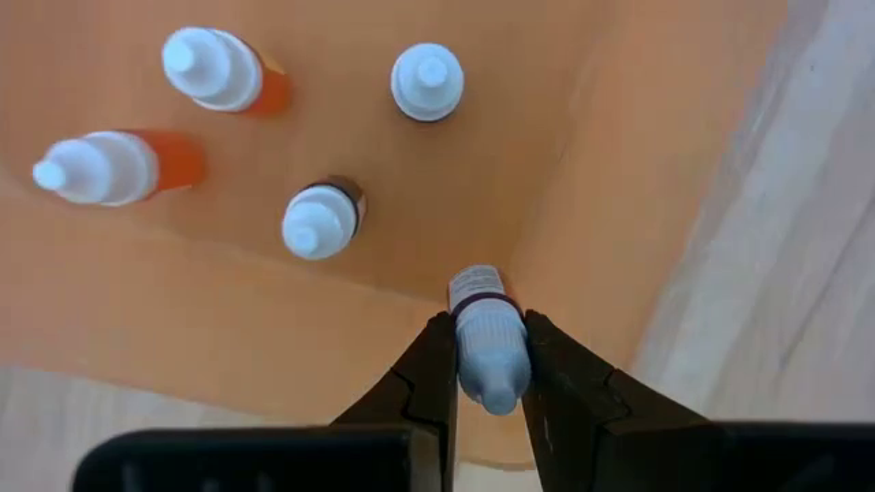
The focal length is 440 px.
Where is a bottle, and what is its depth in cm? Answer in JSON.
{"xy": [107, 168], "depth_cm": 10.1}
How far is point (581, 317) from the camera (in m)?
0.161
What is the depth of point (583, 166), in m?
0.147
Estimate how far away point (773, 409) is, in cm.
17.9
